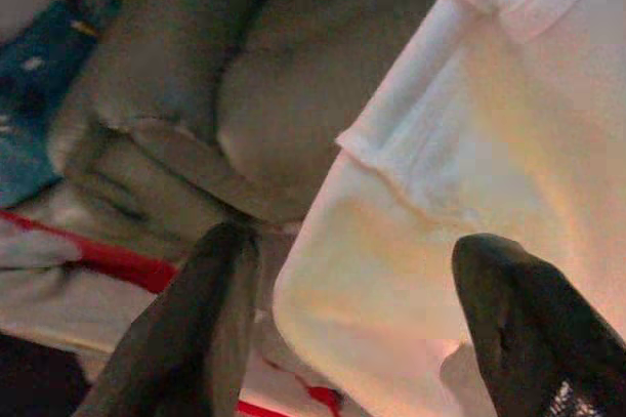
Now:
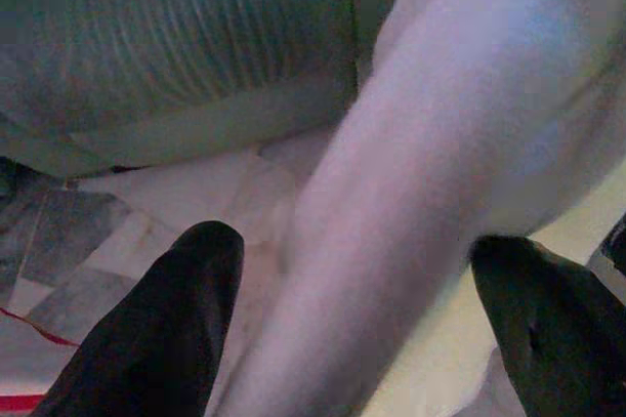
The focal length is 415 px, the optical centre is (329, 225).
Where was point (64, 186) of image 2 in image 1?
[273, 229]
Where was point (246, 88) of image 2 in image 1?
hidden
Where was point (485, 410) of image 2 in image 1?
out of view
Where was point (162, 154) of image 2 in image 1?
hidden
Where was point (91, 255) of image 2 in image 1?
hidden
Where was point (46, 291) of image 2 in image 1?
[261, 315]
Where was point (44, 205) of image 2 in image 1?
[262, 245]
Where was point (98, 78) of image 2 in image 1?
[315, 143]
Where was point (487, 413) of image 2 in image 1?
out of view
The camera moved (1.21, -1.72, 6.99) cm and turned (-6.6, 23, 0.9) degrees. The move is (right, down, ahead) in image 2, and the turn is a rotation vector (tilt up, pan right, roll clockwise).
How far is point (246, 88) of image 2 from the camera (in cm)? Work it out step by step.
Same point in image 1: hidden, so can't triangulate
Depth by eye ≈ 60.6 cm
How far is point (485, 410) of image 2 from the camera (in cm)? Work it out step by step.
Same point in image 1: out of view, so can't triangulate
Depth by eye ≈ 63.0 cm
